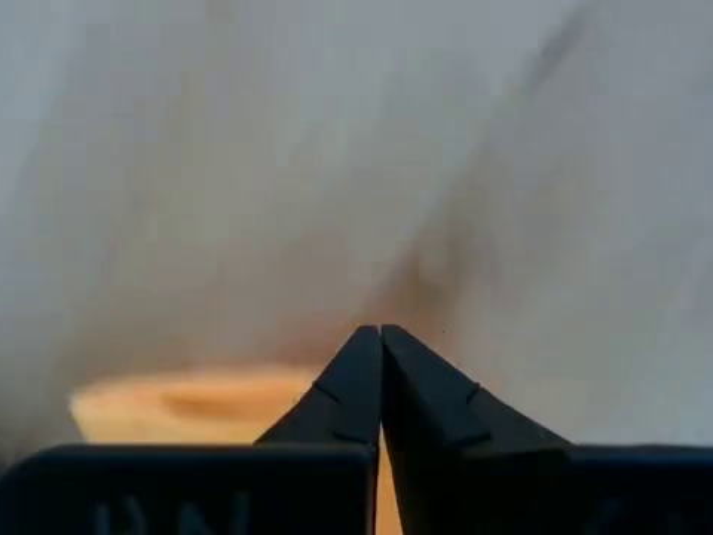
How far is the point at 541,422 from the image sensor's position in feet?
0.61

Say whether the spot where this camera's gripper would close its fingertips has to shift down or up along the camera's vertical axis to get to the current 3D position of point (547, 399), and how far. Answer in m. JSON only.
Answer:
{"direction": "down", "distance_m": 0.029}

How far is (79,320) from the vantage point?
190mm

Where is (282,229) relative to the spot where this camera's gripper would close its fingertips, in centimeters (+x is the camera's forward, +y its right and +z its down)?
(6.6, -3.1, -3.4)

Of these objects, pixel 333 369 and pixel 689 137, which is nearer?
pixel 333 369

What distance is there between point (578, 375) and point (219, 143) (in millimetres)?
156

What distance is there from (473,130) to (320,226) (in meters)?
0.06

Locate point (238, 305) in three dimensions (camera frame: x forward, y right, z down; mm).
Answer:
(184, -46, 15)

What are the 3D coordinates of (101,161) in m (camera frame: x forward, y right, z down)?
(0.173, -0.095, -0.040)

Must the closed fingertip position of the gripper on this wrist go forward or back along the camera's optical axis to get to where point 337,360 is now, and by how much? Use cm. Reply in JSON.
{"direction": "back", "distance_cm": 2.3}

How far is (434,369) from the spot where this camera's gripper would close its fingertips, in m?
0.03

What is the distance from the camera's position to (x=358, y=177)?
0.556 ft

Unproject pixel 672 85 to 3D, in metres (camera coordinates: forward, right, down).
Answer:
(0.156, 0.099, -0.057)

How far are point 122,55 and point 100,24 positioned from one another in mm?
13

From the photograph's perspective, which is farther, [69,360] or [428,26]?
[69,360]

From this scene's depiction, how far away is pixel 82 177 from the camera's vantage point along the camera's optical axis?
0.575 feet

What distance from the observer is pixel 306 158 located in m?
0.17

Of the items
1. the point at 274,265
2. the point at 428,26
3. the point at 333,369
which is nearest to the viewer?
the point at 333,369

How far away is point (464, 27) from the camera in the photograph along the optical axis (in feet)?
0.51

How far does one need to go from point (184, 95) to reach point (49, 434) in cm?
16.0

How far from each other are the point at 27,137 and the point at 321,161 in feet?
0.37

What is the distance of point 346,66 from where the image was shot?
0.527ft

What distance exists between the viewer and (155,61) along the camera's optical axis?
0.16m

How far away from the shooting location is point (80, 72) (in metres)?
0.17

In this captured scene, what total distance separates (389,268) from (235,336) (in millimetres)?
66

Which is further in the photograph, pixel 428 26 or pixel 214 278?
pixel 214 278

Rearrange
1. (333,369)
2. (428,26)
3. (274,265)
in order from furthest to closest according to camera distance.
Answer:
(274,265), (428,26), (333,369)
